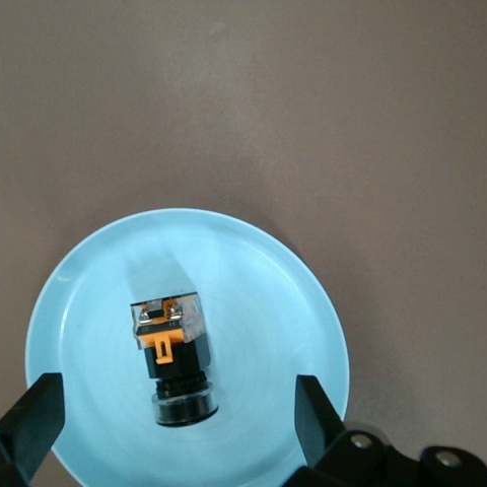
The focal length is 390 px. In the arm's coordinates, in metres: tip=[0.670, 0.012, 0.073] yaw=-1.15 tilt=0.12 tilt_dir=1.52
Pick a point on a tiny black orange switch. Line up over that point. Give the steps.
Tiny black orange switch: pixel (171, 357)
Spot straight below the gripper: (192, 365)
Offset right in the image: about -0.010 m
Offset up in the image: about 0.005 m
Image right, in the arm's axes = (cos(yaw), sin(yaw)) = (cos(-1.15), sin(-1.15)) = (0.408, -0.913)
Image up, in the arm's axes = (-sin(yaw), cos(yaw)) = (0.913, 0.408)
Move = offset right * image right + offset up * image up = -0.010 * (0.408, -0.913) + 0.005 * (0.913, 0.408) = (0.000, 0.011) m
New position = tip + move = (0.670, 0.012) + (0.000, 0.011) = (0.670, 0.023) m
Distance to move = sqrt(0.000^2 + 0.011^2) = 0.011 m
Lined up to begin with (within 0.02 m)? 0.011 < 0.02, so yes
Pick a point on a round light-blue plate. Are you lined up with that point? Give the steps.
Round light-blue plate: pixel (80, 305)
Spot straight below the gripper: (192, 365)
Offset right in the image: about -0.073 m
Offset up in the image: about 0.025 m
Image right, in the arm's axes = (cos(yaw), sin(yaw)) = (cos(-1.15), sin(-1.15)) = (0.408, -0.913)
Image up, in the arm's axes = (-sin(yaw), cos(yaw)) = (0.913, 0.408)
Move = offset right * image right + offset up * image up = -0.073 * (0.408, -0.913) + 0.025 * (0.913, 0.408) = (-0.007, 0.077) m
New position = tip + move = (0.670, 0.012) + (-0.007, 0.077) = (0.663, 0.089) m
Distance to move = sqrt((-0.007)^2 + 0.077^2) = 0.077 m
Lined up (within 0.02 m)? 0.077 >= 0.02, so no
